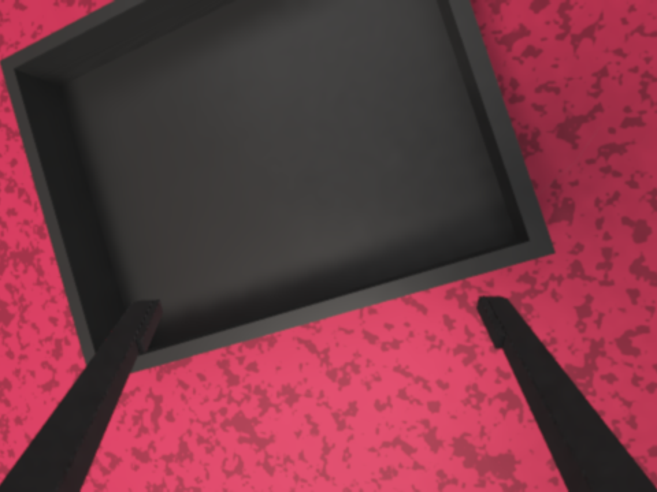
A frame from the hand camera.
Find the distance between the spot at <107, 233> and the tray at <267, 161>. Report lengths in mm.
104 millimetres or so.
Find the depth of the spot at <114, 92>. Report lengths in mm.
268 millimetres, roughly.
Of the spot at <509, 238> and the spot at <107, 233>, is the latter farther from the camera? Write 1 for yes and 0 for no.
1
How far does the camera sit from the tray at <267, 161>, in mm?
The tray at <267, 161> sits about 250 millimetres away.
